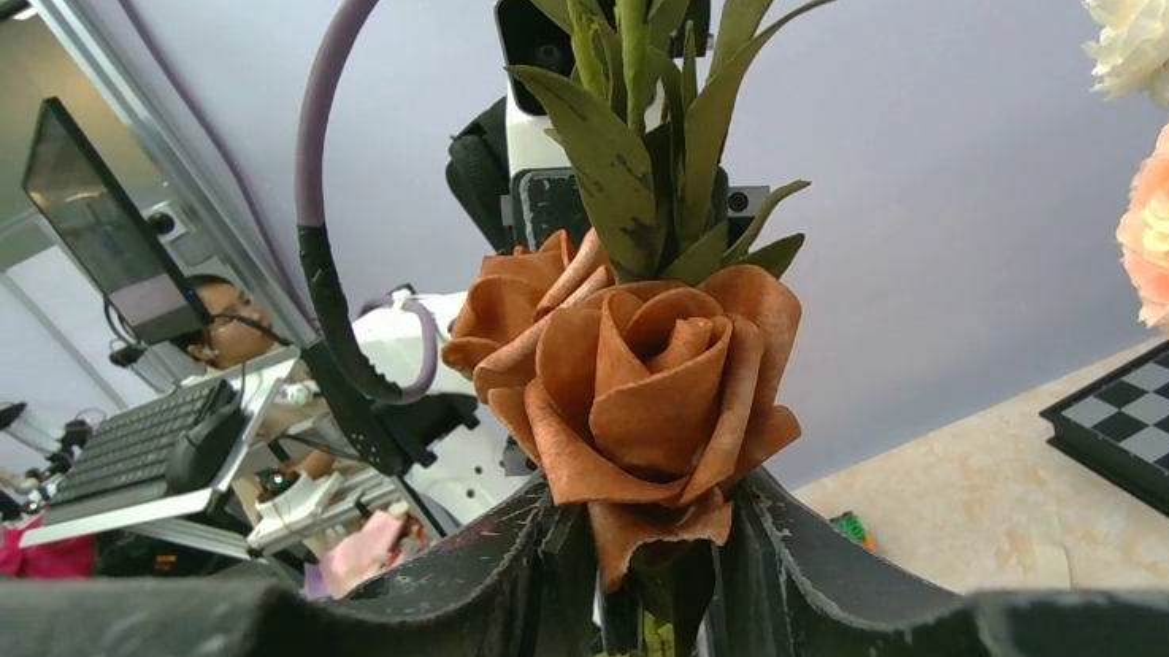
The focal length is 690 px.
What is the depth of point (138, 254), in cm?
59.7
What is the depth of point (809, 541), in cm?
8.9
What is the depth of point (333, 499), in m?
1.300
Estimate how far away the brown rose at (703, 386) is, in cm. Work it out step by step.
Actual size ~ 4.7 cm
Edge pixels: (549, 484), (797, 327)
Apparent size = sqrt((797 - 549)**2 + (484 - 327)**2) = 294 px
Depth = focal length * actual size / apparent size = 690 * 4.7 / 294 = 11.0 cm
